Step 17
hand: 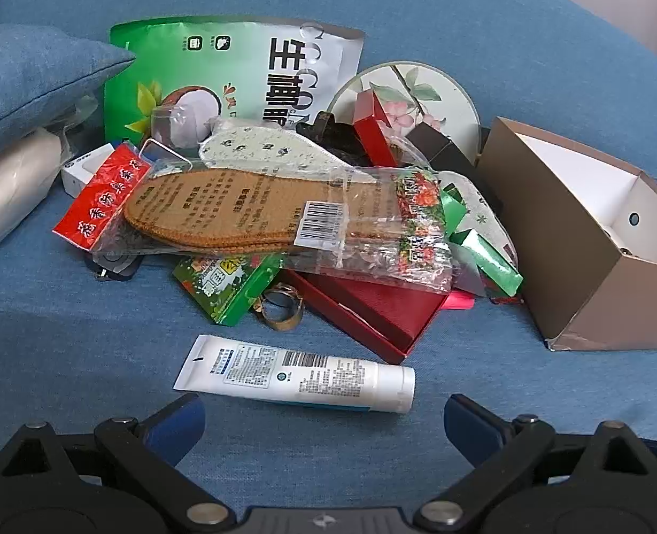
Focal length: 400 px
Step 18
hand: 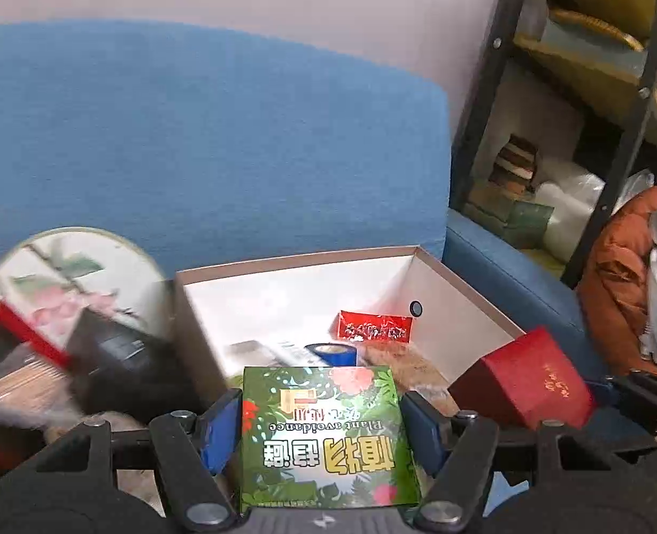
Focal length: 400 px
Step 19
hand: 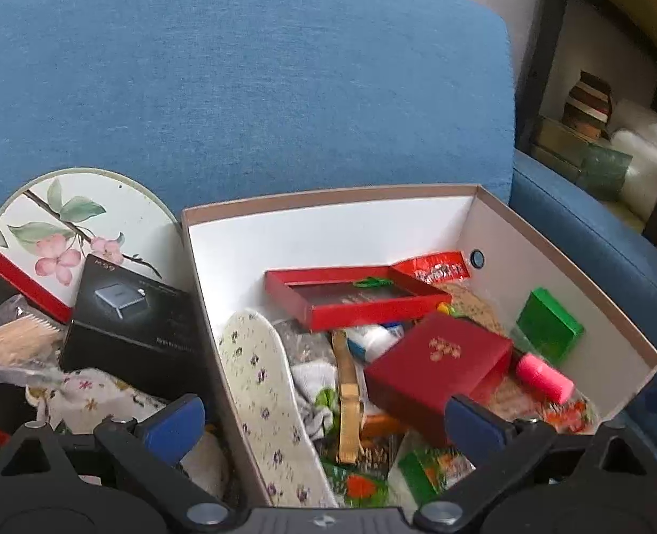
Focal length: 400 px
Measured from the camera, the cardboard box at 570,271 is 30.9 cm away.
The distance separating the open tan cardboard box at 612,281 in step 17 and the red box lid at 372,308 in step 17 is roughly 19.9 cm.
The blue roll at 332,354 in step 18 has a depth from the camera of 40.8 cm.
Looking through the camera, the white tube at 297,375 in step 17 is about 22.4 cm away.
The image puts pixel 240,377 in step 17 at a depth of 22.2 cm.
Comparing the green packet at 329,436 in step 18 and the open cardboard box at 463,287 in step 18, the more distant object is the open cardboard box.
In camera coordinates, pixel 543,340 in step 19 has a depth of 32.6 cm.
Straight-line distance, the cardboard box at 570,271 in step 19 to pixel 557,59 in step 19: 43.6 cm.
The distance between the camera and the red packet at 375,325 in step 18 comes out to 49.6 cm.
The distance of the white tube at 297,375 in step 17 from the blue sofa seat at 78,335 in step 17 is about 15.4 cm.
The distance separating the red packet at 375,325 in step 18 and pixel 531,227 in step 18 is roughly 41.1 cm.
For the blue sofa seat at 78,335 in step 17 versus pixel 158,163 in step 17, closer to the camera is the blue sofa seat at 78,335 in step 17.
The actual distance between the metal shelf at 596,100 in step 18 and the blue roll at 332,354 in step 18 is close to 80.2 cm.
